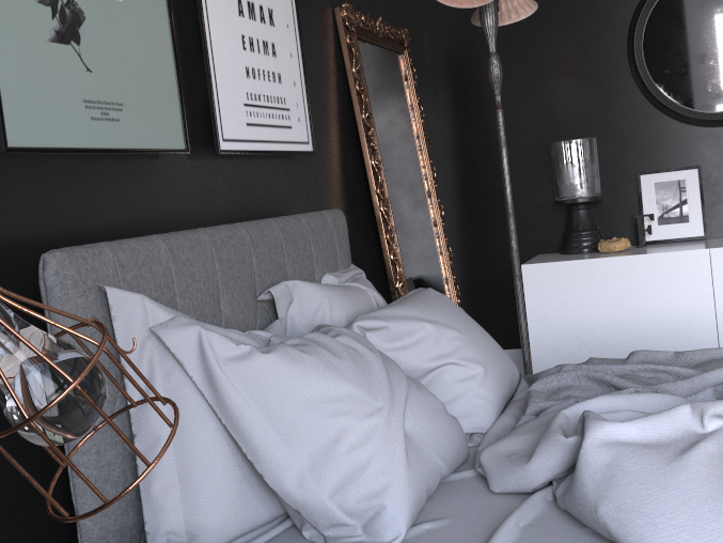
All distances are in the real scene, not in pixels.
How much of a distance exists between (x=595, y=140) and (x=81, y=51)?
3452mm

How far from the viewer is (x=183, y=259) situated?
250 cm

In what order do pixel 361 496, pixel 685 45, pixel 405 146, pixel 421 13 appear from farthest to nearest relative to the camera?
1. pixel 421 13
2. pixel 685 45
3. pixel 405 146
4. pixel 361 496

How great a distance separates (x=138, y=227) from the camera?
102 inches

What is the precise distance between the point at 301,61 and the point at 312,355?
5.80 feet

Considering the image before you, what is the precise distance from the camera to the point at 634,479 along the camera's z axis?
1870 mm

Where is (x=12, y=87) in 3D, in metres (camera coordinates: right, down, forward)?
(-0.77, -0.41, 2.09)

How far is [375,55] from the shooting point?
453 cm

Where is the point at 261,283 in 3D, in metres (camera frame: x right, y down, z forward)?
(-0.31, 0.04, 2.89)

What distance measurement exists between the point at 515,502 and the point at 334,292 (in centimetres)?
102

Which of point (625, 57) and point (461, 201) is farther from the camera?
point (461, 201)

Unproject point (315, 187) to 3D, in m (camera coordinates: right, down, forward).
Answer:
(-0.18, -0.34, 3.80)

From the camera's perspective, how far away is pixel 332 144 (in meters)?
4.01

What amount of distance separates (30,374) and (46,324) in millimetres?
1310

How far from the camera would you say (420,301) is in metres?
3.01

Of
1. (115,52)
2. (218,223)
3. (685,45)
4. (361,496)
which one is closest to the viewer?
(361,496)

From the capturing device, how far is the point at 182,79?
9.45 feet

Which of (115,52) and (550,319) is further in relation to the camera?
(550,319)

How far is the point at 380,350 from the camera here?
2.80 m

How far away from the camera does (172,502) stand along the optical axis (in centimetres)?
207

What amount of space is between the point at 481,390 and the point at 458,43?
323cm

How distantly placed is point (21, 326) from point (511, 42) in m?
4.84

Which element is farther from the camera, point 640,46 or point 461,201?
point 461,201
